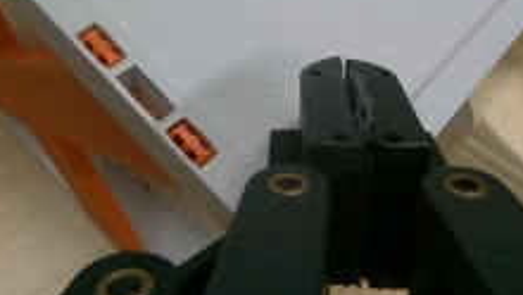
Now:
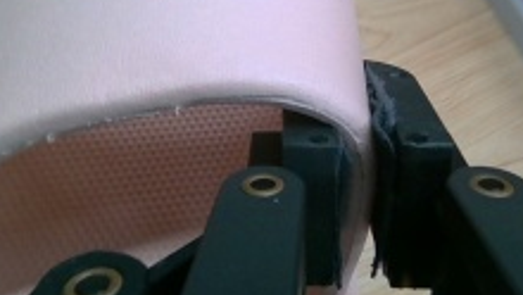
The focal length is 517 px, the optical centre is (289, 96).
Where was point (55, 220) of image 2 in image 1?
out of view
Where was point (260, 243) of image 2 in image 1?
on the gripper
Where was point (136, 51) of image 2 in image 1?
out of view
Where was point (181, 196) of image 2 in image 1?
out of view
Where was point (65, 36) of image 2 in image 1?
out of view
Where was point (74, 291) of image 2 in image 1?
on the gripper
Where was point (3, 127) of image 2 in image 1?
out of view
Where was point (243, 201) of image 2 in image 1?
on the gripper
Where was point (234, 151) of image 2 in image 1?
out of view
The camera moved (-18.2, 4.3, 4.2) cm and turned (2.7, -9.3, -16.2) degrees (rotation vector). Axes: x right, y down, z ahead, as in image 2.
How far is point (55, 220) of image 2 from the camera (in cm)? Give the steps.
In image 1: out of view, so can't triangulate
Depth ≈ 13.1 cm
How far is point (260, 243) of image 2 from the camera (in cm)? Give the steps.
In image 1: it moves with the camera, so can't triangulate
Depth ≈ 6.2 cm
